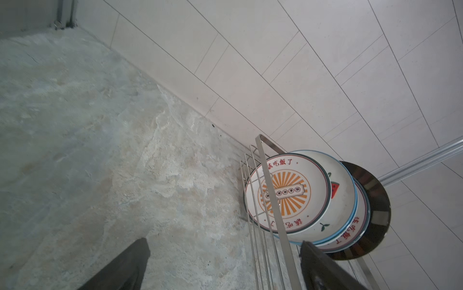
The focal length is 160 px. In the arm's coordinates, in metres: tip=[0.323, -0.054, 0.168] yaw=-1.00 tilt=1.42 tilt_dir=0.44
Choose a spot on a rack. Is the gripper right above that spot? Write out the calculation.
Rack: at (282, 241)
Spot straight below the gripper: below the picture
Gap right in the picture ≈ 0.154 m
Gap up in the picture ≈ 0.068 m
Picture right, in the arm's axes = (cos(yaw), sin(yaw)) = (cos(-1.00), sin(-1.00)) = (0.540, -0.841)
Picture up, in the arm's axes = (-sin(yaw), cos(yaw)) = (0.841, 0.540)
Move = gap right * picture right + gap up * picture up = 0.154 * (0.540, -0.841) + 0.068 * (0.841, 0.540) = (0.140, -0.093) m
Target = tip + move = (0.323, -0.054) + (0.140, -0.093) = (0.463, -0.147) m
Distance to move = sqrt(0.140^2 + (-0.093)^2) = 0.168 m
Lined up (within 0.02 m)? 0.168 >= 0.02, so no
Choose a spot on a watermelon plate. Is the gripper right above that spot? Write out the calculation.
Watermelon plate: at (340, 198)
Spot straight below the gripper: below the picture
Gap right in the picture ≈ 0.272 m
Gap up in the picture ≈ 0.148 m
Picture right, in the arm's axes = (cos(yaw), sin(yaw)) = (cos(-1.00), sin(-1.00)) = (0.540, -0.841)
Picture up, in the arm's axes = (-sin(yaw), cos(yaw)) = (0.841, 0.540)
Move = gap right * picture right + gap up * picture up = 0.272 * (0.540, -0.841) + 0.148 * (0.841, 0.540) = (0.271, -0.149) m
Target = tip + move = (0.323, -0.054) + (0.271, -0.149) = (0.594, -0.203) m
Distance to move = sqrt(0.271^2 + (-0.149)^2) = 0.309 m
Lined up (within 0.02 m)? 0.309 >= 0.02, so no
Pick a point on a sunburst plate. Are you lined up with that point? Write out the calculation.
Sunburst plate: at (285, 193)
Spot straight below the gripper: below the picture
Gap right in the picture ≈ 0.218 m
Gap up in the picture ≈ 0.181 m
Picture right, in the arm's axes = (cos(yaw), sin(yaw)) = (cos(-1.00), sin(-1.00)) = (0.540, -0.841)
Picture up, in the arm's axes = (-sin(yaw), cos(yaw)) = (0.841, 0.540)
Move = gap right * picture right + gap up * picture up = 0.218 * (0.540, -0.841) + 0.181 * (0.841, 0.540) = (0.270, -0.086) m
Target = tip + move = (0.323, -0.054) + (0.270, -0.086) = (0.593, -0.140) m
Distance to move = sqrt(0.270^2 + (-0.086)^2) = 0.283 m
Lined up (within 0.02 m)? 0.283 >= 0.02, so no
